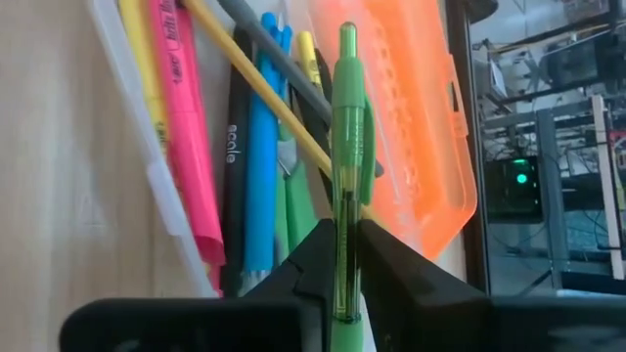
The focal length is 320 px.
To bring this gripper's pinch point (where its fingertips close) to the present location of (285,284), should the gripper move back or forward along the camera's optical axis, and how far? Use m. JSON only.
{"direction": "back", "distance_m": 0.045}

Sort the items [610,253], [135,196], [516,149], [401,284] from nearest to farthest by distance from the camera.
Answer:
[401,284]
[135,196]
[610,253]
[516,149]

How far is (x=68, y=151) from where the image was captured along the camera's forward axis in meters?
0.115

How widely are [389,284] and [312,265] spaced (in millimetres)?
18

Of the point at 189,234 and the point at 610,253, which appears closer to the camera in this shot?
the point at 189,234

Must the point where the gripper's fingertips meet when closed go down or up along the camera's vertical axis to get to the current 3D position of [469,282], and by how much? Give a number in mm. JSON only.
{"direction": "down", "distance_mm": 98}

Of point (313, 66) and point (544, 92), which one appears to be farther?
point (544, 92)

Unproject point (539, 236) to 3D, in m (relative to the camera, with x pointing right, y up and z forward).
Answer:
(1.907, -0.496, 2.676)

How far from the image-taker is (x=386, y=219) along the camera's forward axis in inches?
8.00

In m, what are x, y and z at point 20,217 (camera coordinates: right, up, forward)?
(-0.098, -0.013, 0.105)

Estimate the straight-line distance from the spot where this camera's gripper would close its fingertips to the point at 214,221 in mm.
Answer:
52

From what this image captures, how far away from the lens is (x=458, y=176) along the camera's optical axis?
0.964 feet

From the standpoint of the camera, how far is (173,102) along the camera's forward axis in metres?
0.119

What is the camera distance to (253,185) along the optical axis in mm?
144

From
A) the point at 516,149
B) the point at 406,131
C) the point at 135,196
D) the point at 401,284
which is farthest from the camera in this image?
the point at 516,149

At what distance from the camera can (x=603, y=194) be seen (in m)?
2.308

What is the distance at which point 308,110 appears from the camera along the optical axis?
0.570 ft

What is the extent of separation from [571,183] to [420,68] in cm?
289.6

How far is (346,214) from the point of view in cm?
9.9

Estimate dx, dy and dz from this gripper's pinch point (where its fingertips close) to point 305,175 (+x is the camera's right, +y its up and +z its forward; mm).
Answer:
(-15, 20, 65)

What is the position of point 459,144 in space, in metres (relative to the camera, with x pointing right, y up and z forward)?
(0.135, 0.031, 0.295)

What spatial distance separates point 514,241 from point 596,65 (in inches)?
61.97

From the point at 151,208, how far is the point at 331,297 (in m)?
0.093

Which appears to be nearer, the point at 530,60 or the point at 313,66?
the point at 313,66

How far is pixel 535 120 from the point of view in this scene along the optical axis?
263.6 centimetres

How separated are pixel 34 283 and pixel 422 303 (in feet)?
0.407

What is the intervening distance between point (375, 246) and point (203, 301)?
5.6 centimetres
